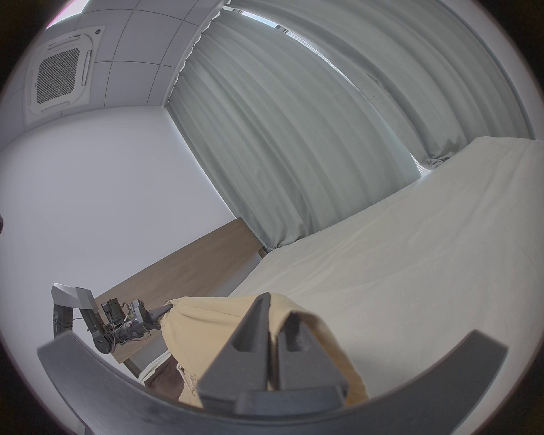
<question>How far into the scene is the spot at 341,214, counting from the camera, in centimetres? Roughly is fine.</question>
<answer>Its depth is about 102 centimetres.</answer>
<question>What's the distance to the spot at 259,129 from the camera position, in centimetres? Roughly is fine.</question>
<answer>Roughly 108 centimetres from the viewpoint.</answer>
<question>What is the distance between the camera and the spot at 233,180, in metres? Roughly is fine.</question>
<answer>Approximately 1.38 metres.</answer>
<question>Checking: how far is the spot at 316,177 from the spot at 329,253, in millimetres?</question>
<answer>Estimated: 575 millimetres.</answer>
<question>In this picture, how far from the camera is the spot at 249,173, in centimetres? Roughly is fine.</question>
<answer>Around 128 centimetres.</answer>
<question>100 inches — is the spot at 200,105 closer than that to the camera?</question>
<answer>yep</answer>
